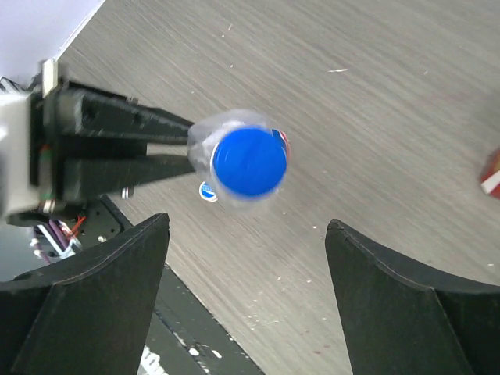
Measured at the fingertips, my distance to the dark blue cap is 3.9 cm.
